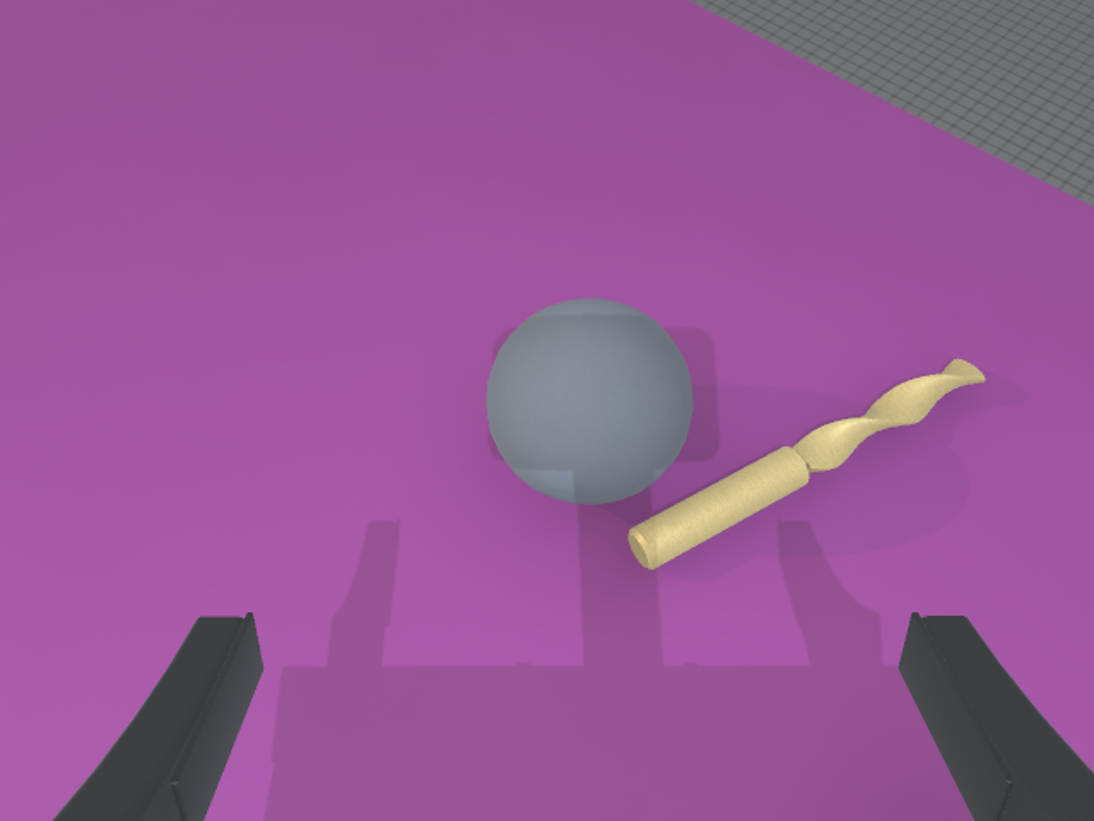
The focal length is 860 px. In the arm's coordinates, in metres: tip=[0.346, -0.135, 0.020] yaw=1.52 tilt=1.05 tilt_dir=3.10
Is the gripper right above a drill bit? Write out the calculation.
Drill bit: pixel (787, 469)
Going straight down, the gripper lands at: (566, 779)
Error right in the picture ≈ 0.064 m
Error up in the picture ≈ 0.080 m
Picture right, in the arm's axes = (cos(yaw), sin(yaw)) = (cos(1.52), sin(1.52)) = (0.051, 0.999)
Picture up, in the arm's axes = (-sin(yaw), cos(yaw)) = (-0.999, 0.051)
Move = error right · picture right + error up · picture up = 0.064 · (0.051, 0.999) + 0.080 · (-0.999, 0.051) = (-0.077, 0.068) m
Goal = tip + move = (0.346, -0.135) + (-0.077, 0.068) = (0.269, -0.067) m
Length of the move = √((-0.077)² + 0.068²) = 0.103 m
Lined up (within 0.02 m)? 0.103 ≥ 0.02, so no
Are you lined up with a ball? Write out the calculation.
Ball: pixel (588, 401)
Going straight down, the gripper lands at: (566, 779)
Error right in the picture ≈ 0.005 m
Error up in the picture ≈ 0.077 m
Picture right, in the arm's axes = (cos(yaw), sin(yaw)) = (cos(1.52), sin(1.52)) = (0.051, 0.999)
Picture up, in the arm's axes = (-sin(yaw), cos(yaw)) = (-0.999, 0.051)
Move = error right · picture right + error up · picture up = 0.005 · (0.051, 0.999) + 0.077 · (-0.999, 0.051) = (-0.077, 0.009) m
Goal = tip + move = (0.346, -0.135) + (-0.077, 0.009) = (0.269, -0.126) m
Length of the move = √((-0.077)² + 0.009²) = 0.078 m
Lined up (within 0.02 m)? 0.078 ≥ 0.02, so no
